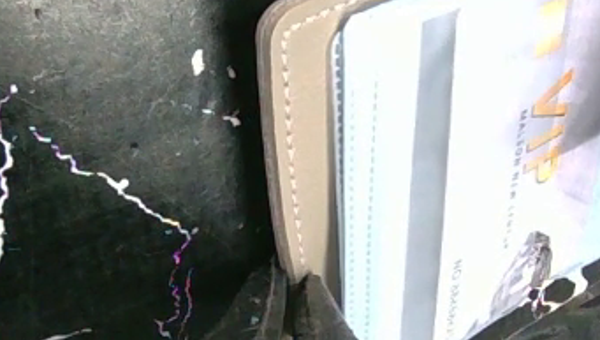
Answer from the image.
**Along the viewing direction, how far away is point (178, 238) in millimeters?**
131

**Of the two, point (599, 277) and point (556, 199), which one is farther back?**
point (599, 277)

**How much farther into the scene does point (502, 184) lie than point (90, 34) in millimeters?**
59

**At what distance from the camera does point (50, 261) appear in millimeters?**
118

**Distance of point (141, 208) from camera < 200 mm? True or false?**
True.

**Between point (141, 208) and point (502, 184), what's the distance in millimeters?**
81

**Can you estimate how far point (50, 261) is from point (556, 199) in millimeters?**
119

